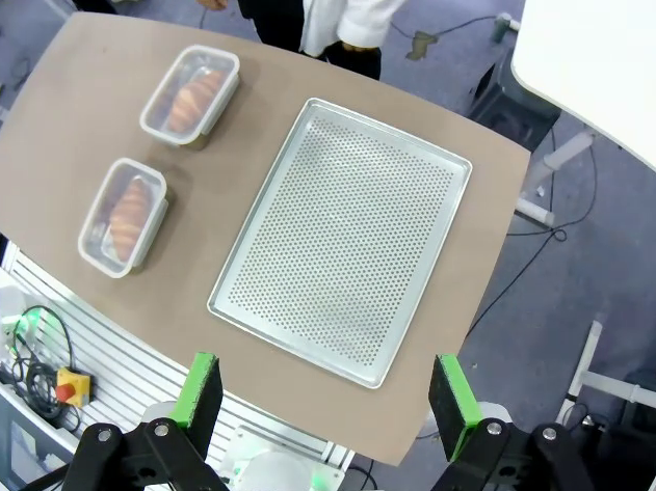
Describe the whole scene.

A brown tabletop is seen from above, with food in clear containers on the left and a large metal tray on the right. Black gripper parts with green pads reach in from the bottom edge, and someone in a white garment stands at the far side. Around the table are a grey floor with cables, a white table and some equipment.

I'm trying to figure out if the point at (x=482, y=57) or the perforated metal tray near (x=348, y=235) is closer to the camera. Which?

perforated metal tray near (x=348, y=235)

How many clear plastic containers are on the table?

Two containers

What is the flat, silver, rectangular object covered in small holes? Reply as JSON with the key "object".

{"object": "perforated metal tray"}

